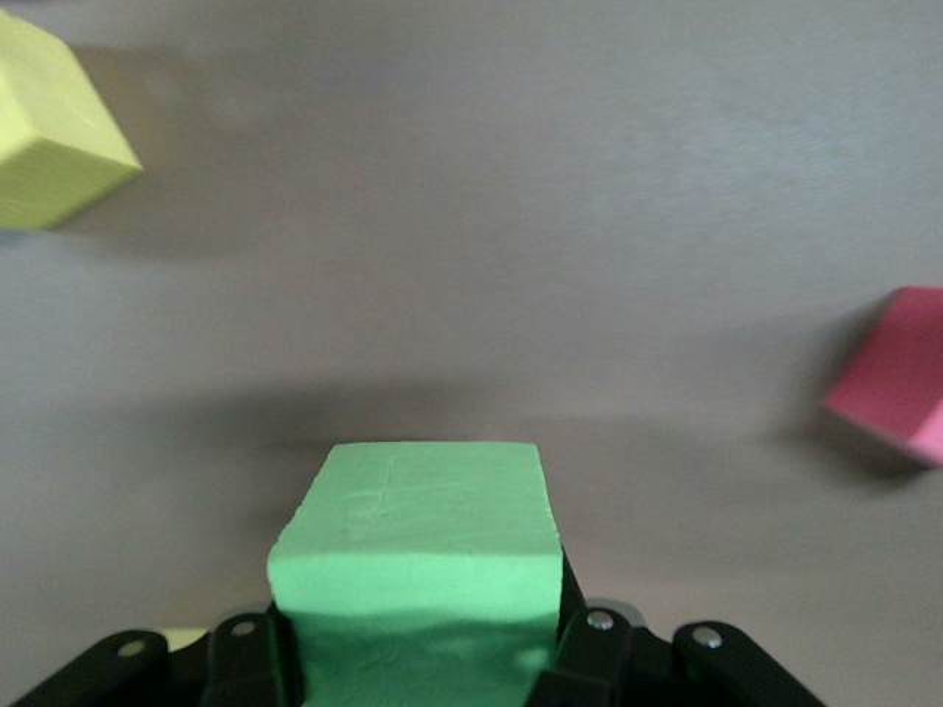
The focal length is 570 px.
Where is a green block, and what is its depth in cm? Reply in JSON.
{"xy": [417, 560], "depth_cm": 11.2}
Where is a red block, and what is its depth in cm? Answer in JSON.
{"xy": [889, 391], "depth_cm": 21.6}
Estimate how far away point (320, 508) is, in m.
0.132
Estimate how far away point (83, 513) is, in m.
0.282
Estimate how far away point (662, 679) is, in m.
0.102
